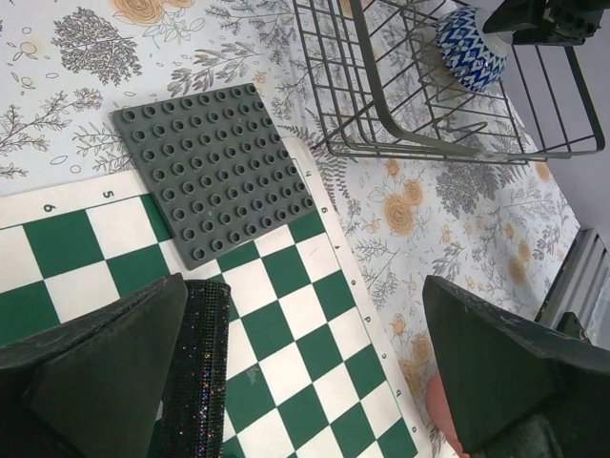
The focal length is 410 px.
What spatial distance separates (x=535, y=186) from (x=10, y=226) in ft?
2.177

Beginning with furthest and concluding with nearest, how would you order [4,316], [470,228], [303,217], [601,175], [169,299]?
1. [601,175]
2. [470,228]
3. [303,217]
4. [4,316]
5. [169,299]

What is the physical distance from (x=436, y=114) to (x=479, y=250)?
0.183 meters

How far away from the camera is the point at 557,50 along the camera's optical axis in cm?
61.2

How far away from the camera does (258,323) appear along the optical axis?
1.058 ft

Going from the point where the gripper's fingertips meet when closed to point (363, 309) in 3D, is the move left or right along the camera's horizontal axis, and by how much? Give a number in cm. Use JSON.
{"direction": "right", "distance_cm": 5.7}

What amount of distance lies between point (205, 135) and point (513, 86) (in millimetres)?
566

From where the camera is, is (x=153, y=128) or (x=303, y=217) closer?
(x=153, y=128)

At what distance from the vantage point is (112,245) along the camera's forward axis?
0.278 m

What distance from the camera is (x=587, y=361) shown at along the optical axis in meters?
0.070

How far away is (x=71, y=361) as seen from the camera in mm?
78

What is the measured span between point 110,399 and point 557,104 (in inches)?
29.29

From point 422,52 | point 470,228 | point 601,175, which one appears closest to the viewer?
point 470,228

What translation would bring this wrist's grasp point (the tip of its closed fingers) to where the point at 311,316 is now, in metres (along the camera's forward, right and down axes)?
(0.201, 0.007, 0.054)

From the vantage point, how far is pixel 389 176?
0.453 metres

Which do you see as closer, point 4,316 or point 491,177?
point 4,316

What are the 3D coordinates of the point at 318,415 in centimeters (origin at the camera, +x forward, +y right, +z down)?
(33.0, 1.1, 15.2)

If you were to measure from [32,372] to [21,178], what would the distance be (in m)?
0.242

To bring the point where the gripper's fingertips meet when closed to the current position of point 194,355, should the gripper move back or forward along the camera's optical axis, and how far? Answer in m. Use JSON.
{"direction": "forward", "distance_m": 0.107}

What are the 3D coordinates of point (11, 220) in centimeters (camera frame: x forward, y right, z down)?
(25.1, -18.0, -0.5)

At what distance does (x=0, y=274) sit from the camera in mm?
241

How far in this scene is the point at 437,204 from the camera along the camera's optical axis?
0.486 meters

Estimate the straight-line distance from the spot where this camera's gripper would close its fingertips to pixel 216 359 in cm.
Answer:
14.0

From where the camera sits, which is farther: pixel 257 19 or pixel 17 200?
pixel 257 19

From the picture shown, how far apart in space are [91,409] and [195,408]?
17.7cm

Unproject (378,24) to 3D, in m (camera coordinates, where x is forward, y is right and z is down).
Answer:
(0.516, 0.093, -0.258)

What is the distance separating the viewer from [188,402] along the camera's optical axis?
0.809 feet
